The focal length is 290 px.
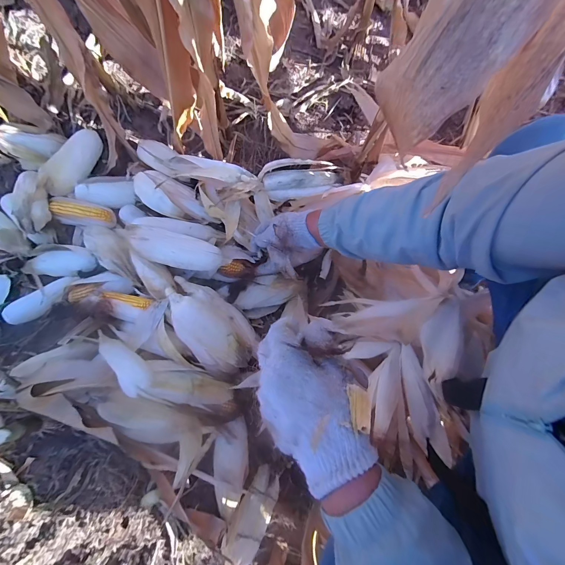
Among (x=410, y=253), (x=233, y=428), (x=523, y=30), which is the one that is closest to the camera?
(x=523, y=30)

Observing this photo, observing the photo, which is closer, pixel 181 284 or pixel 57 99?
pixel 181 284

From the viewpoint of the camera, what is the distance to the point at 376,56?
34.80 inches

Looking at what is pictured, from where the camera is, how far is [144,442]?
0.57 meters

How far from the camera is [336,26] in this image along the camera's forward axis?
890mm

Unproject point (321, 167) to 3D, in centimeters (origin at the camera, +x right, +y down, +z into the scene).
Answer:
(8.8, -26.0, 65.5)

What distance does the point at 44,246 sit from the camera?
70.3cm

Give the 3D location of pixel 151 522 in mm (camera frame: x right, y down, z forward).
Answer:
(-288, 527, 634)

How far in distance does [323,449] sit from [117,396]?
1.649 ft

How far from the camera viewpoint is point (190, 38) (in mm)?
447

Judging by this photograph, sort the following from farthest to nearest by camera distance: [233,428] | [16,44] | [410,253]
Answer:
[16,44], [233,428], [410,253]

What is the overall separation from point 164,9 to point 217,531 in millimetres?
905

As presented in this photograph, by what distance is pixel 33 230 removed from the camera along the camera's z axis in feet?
2.18

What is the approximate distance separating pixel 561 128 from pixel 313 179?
39.9cm

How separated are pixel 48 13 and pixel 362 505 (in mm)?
826

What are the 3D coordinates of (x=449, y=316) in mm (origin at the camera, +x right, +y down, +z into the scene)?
(290, 60, 502)

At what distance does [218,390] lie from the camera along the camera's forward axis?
1.942 feet

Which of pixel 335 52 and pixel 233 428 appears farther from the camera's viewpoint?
pixel 335 52

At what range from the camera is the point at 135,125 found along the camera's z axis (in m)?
0.79

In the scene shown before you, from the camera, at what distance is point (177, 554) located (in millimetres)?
623

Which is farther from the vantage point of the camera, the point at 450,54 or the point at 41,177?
the point at 41,177

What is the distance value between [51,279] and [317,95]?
864 millimetres

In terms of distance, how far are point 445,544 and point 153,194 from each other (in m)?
0.73
